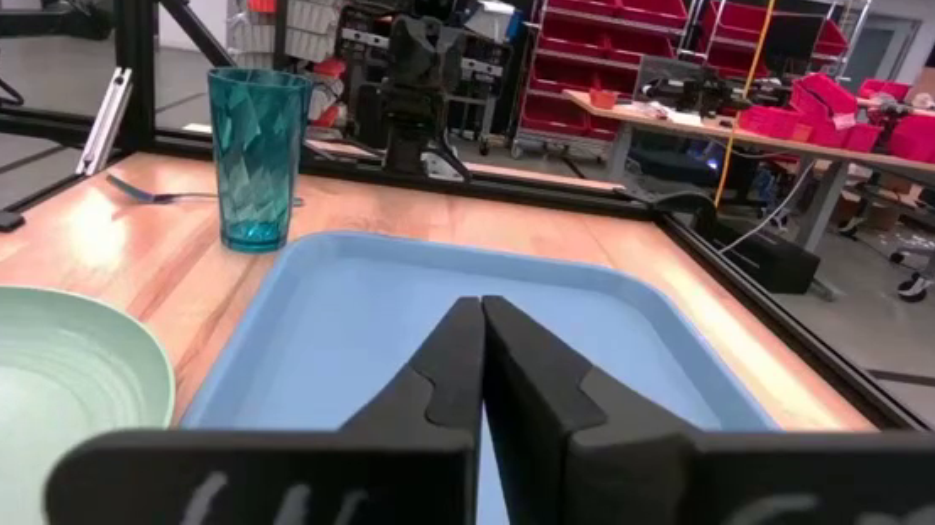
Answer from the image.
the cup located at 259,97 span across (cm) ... 7
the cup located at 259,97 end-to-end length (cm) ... 16
